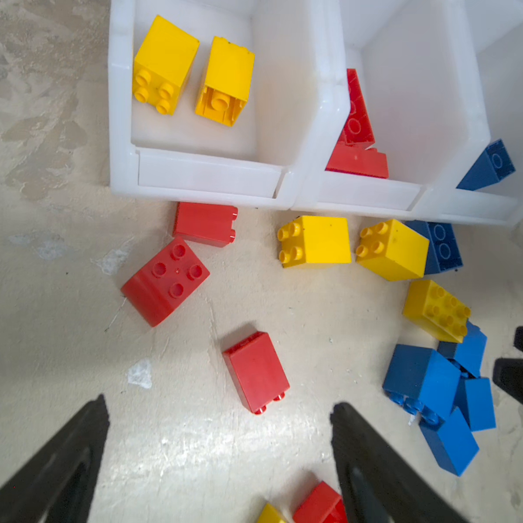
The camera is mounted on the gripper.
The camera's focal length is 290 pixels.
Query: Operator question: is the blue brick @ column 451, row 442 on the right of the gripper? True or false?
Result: True
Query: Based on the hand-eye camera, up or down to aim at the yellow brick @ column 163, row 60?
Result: Up
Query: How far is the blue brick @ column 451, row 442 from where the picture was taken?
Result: 23.0 centimeters
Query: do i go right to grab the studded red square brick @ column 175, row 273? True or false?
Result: False
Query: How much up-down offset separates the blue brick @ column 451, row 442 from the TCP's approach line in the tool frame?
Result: Down 13.9 centimeters
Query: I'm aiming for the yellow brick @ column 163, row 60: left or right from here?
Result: Left
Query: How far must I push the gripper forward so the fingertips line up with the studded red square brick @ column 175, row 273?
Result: 9.6 centimeters
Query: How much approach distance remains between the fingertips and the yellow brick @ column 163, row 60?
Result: 15.7 centimeters
